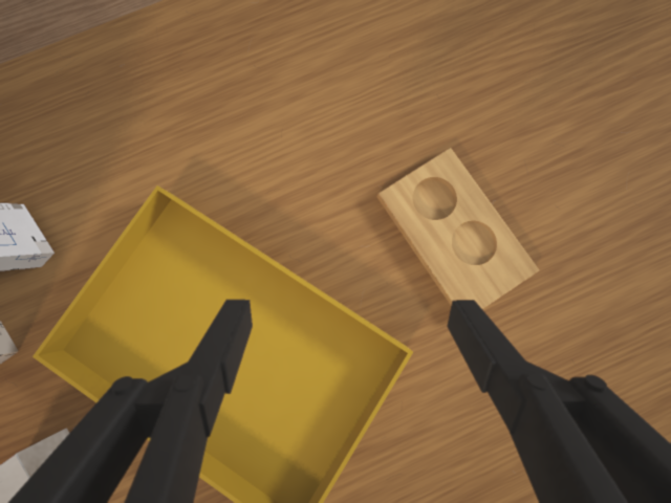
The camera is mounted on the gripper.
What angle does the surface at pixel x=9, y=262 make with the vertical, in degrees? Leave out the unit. 0
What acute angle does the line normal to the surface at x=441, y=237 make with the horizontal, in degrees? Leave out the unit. 90
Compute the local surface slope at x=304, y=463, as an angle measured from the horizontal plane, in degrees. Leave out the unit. 0
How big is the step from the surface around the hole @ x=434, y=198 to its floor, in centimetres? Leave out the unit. 0.7
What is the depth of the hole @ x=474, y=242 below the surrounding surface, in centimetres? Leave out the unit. 0.5
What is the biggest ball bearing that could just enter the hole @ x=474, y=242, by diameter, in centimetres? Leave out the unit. 3.1
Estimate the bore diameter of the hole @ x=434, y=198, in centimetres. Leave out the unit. 3.1
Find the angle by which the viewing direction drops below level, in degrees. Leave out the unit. 83
